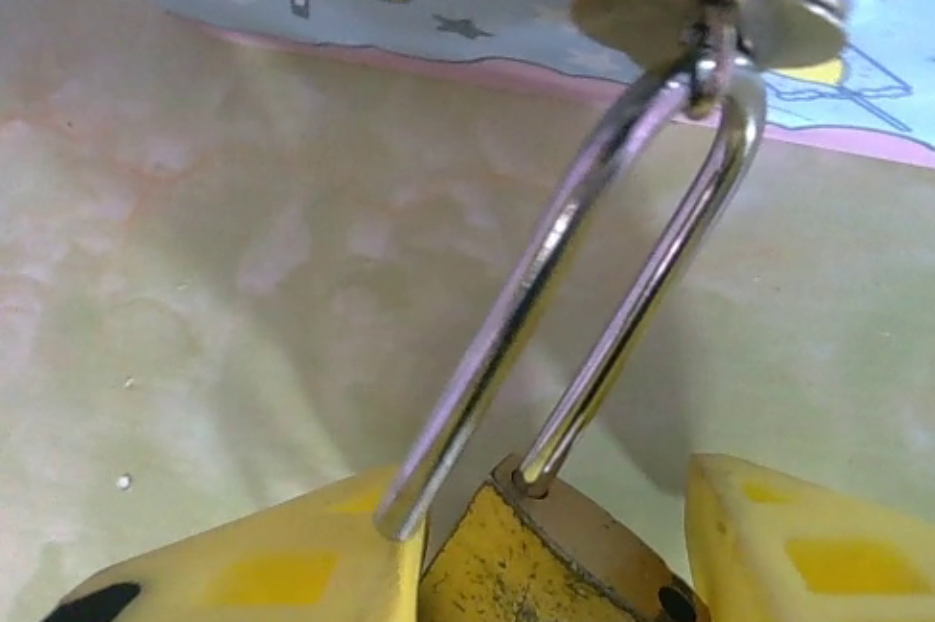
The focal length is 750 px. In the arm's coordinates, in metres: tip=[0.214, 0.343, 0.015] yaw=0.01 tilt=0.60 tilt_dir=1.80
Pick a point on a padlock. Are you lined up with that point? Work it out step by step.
Padlock: at (514, 598)
Going straight down, the gripper lands at: (561, 498)
Gap right in the image ≈ -0.004 m
Gap up in the image ≈ -0.008 m
Image right, in the arm's axes = (cos(yaw), sin(yaw)) = (cos(0.01), sin(0.01)) = (1.000, 0.010)
Image up, in the arm's axes = (-sin(yaw), cos(yaw)) = (-0.010, 1.000)
Move = gap right × image right + gap up × image up = -0.004 × (1.000, 0.010) + (-0.008) × (-0.010, 1.000) = (-0.004, -0.008) m
Target = tip + move = (0.214, 0.343) + (-0.004, -0.008) = (0.210, 0.335) m
Distance to move = √((-0.004)² + (-0.008)²) = 0.009 m
Lined up (within 0.02 m)? 0.009 < 0.02, so yes
